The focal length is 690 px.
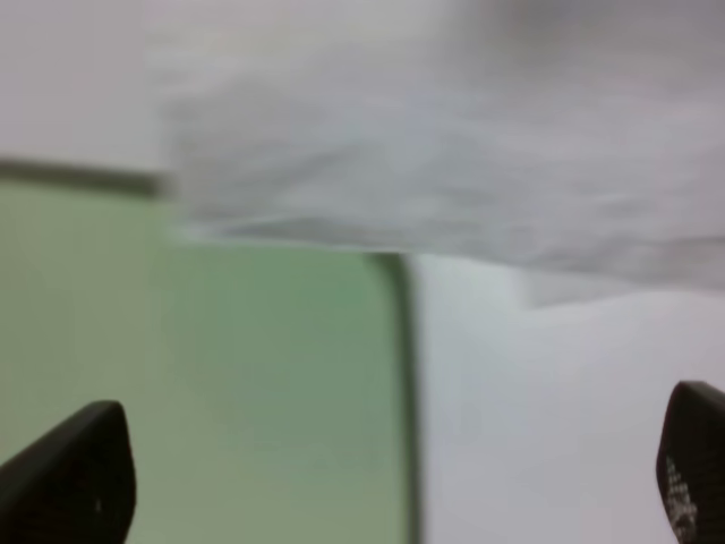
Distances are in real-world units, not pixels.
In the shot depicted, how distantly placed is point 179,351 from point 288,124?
0.14 meters

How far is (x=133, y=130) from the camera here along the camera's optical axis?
0.917 feet

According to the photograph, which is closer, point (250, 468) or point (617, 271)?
point (617, 271)

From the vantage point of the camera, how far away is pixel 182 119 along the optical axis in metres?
0.27

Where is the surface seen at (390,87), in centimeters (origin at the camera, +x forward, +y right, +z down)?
(22.6, 0.9, -5.9)

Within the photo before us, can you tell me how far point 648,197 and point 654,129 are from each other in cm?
2.1

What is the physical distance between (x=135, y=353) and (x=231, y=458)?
0.07 m

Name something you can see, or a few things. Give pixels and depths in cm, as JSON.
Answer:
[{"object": "shirt", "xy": [453, 170], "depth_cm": 23.1}, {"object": "tray", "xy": [228, 387], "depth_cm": 32.8}]

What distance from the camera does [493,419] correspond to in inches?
10.69

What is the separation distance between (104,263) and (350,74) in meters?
0.17

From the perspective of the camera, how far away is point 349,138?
239 mm

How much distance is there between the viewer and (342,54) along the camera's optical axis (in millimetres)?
225

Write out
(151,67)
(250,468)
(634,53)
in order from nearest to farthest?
(634,53) → (151,67) → (250,468)

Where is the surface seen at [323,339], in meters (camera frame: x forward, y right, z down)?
(0.289, -0.016, 0.030)

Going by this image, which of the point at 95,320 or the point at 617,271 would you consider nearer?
the point at 617,271

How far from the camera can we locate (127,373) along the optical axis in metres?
0.36

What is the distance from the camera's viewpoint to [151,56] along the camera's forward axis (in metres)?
0.26

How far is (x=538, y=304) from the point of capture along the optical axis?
0.24m
